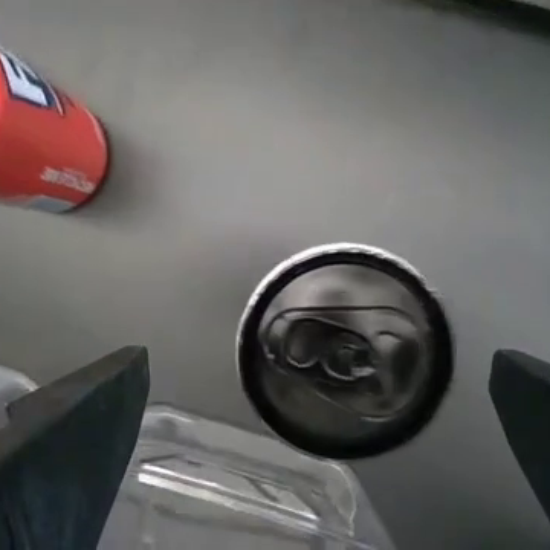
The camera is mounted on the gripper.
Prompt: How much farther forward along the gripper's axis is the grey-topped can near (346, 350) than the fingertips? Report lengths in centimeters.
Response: 1.3 cm

